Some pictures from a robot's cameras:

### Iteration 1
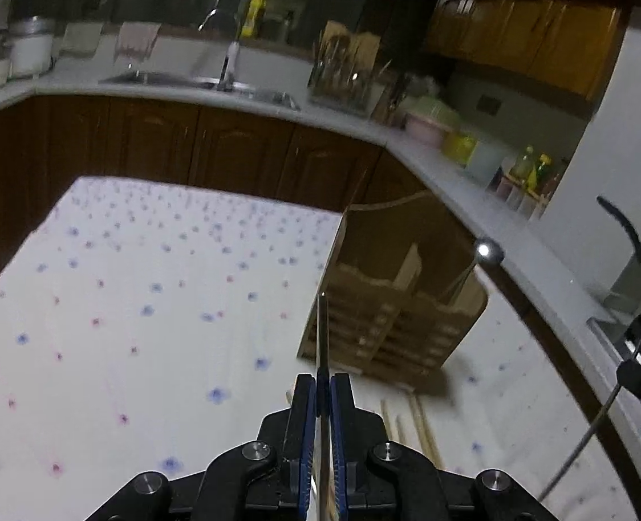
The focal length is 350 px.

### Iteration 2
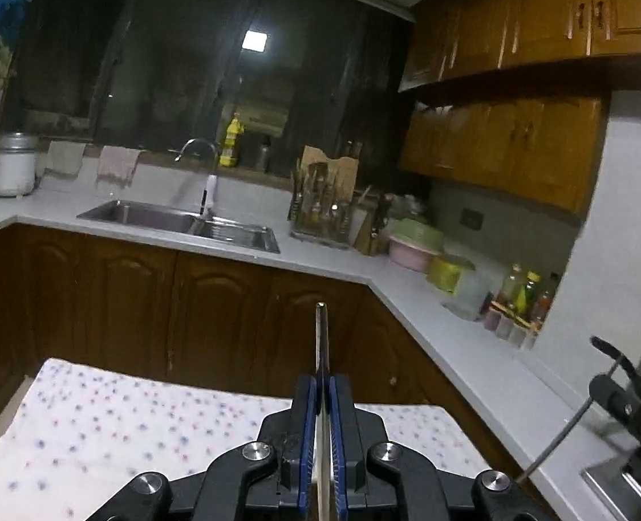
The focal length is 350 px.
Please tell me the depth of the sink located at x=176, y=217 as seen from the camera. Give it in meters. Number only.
1.467
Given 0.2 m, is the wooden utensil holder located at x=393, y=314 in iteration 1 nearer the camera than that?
No
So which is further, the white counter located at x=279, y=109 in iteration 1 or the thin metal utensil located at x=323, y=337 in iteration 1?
white counter
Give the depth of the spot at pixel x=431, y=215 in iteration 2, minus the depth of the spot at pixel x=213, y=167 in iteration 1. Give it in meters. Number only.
0.711
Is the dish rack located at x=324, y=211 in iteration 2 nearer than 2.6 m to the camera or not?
Yes
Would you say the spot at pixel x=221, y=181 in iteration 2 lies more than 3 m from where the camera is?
No
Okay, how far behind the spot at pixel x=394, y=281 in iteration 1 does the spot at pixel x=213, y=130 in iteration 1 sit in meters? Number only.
0.818
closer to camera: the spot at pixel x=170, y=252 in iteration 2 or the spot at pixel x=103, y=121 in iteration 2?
spot at pixel x=170, y=252 in iteration 2
